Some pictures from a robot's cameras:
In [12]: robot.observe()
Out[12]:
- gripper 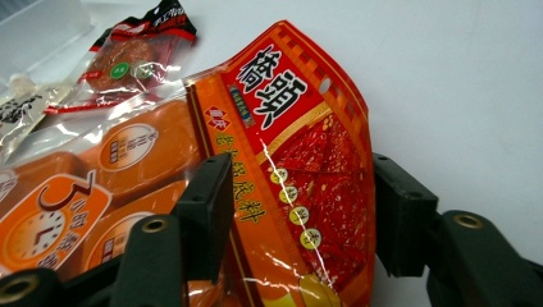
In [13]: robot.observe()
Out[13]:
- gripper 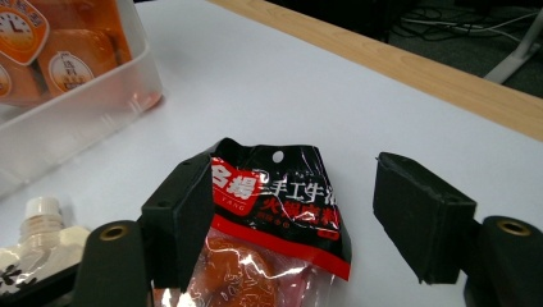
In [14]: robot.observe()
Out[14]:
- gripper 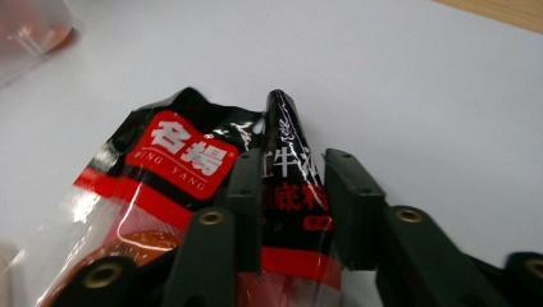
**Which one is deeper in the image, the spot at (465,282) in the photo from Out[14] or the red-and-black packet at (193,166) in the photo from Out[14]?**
the red-and-black packet at (193,166) in the photo from Out[14]

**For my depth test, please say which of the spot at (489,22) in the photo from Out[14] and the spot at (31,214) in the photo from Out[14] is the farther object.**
the spot at (489,22) in the photo from Out[14]

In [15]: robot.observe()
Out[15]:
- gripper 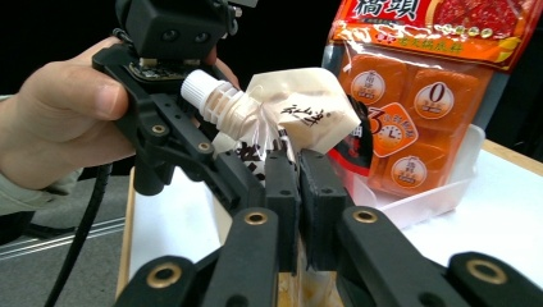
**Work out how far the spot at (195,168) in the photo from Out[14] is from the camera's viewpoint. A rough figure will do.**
roughly 107 millimetres

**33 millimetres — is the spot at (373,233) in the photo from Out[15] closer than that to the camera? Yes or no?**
no

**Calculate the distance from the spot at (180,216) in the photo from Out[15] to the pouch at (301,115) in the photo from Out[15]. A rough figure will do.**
roughly 257 millimetres

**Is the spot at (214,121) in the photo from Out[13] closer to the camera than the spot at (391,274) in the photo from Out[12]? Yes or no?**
no

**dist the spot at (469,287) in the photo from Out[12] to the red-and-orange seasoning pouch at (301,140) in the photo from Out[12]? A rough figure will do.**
roughly 86 millimetres

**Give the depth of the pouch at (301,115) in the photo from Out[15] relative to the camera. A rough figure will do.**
roughly 109 millimetres

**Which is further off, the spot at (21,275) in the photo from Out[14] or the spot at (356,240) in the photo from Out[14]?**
the spot at (21,275) in the photo from Out[14]

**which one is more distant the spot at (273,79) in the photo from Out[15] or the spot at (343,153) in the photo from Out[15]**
the spot at (343,153) in the photo from Out[15]

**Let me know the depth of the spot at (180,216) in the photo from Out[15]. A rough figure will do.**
roughly 321 millimetres

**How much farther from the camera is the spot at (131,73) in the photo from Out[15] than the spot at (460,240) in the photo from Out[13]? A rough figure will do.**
77 millimetres

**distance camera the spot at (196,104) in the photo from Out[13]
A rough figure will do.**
roughly 254 millimetres

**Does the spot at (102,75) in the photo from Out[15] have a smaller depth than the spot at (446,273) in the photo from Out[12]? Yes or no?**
no

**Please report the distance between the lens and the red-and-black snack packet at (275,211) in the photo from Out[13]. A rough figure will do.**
roughly 156 millimetres

